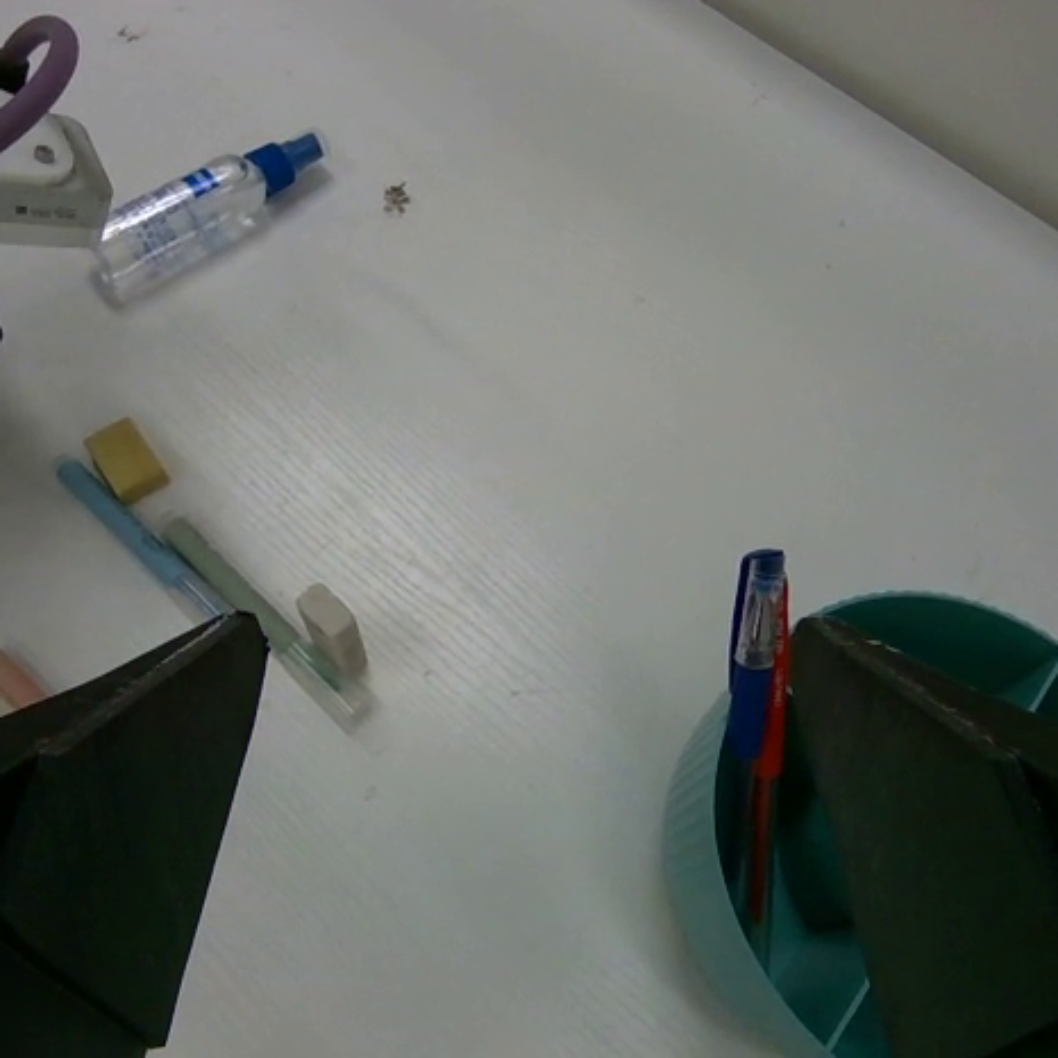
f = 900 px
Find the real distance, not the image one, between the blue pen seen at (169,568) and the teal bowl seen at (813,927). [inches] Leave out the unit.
10.9
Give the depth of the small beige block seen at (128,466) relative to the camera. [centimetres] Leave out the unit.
37.8
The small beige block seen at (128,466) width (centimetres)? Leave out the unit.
2.3
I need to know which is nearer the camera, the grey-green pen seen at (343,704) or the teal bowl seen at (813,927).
teal bowl
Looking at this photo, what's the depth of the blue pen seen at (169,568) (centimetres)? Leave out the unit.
36.3
